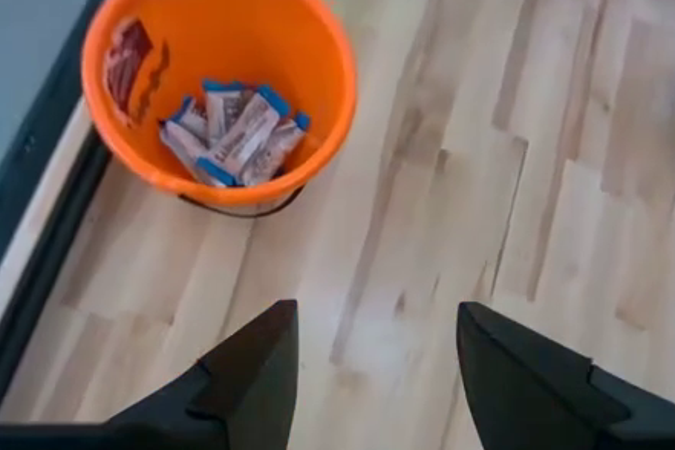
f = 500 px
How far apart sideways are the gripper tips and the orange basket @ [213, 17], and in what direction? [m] left by 0.100 meters
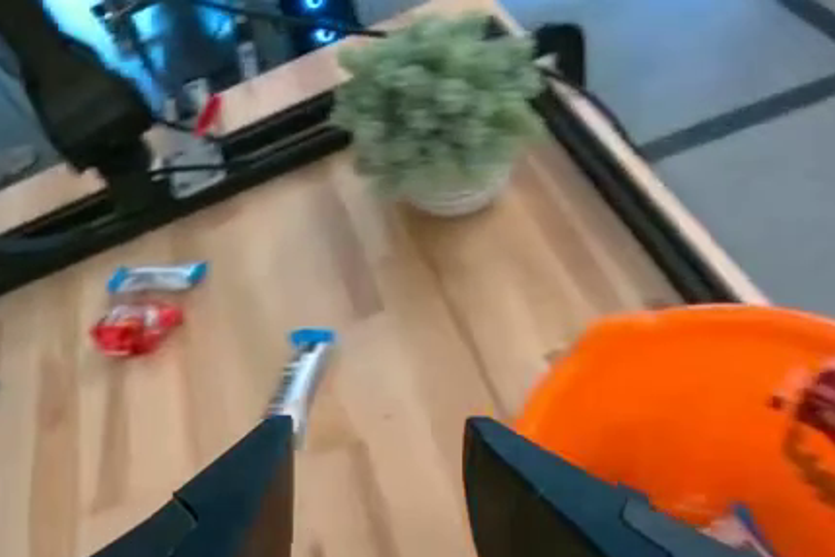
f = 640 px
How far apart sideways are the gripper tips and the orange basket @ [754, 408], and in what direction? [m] right by 0.180 meters
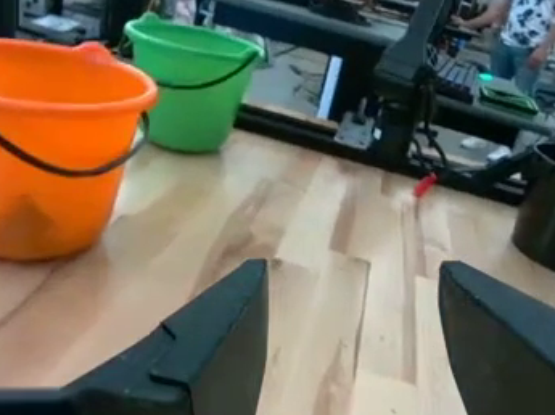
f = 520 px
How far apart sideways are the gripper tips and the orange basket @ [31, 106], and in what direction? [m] left by 0.173 meters
